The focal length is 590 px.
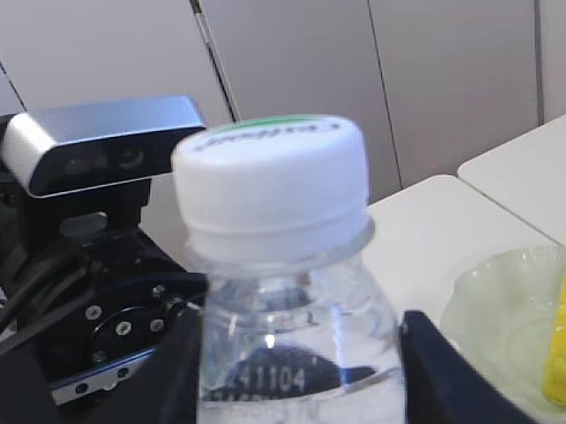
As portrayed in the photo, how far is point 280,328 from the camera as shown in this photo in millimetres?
94

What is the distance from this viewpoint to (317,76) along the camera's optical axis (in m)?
1.330

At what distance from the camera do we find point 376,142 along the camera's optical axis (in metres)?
1.490

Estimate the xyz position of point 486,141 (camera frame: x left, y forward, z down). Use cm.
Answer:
(-57.0, 163.5, -19.9)

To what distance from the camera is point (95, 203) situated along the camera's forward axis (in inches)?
9.76

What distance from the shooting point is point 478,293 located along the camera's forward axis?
665mm

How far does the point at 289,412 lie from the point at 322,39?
127.0cm

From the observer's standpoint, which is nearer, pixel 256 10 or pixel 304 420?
pixel 304 420

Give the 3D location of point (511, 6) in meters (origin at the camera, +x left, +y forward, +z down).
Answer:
(-0.572, 1.456, -0.515)

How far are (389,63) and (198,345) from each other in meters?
1.380

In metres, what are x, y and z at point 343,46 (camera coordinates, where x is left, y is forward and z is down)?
(-0.136, 1.322, -0.375)

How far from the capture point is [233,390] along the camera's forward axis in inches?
3.77

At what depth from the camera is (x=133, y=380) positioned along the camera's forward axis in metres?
0.091

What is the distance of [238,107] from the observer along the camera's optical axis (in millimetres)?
1282

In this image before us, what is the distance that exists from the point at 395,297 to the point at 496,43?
3.294 ft

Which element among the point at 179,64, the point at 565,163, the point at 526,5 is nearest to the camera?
the point at 565,163

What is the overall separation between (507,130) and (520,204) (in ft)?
2.929

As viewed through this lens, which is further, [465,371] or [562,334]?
[562,334]

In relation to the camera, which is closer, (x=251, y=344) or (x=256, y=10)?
(x=251, y=344)

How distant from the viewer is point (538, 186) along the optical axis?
0.855 m

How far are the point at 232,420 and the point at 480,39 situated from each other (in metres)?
1.537

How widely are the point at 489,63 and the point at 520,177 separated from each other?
0.735m

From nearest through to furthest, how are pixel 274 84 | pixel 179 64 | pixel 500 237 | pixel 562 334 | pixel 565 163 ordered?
pixel 562 334, pixel 500 237, pixel 565 163, pixel 179 64, pixel 274 84
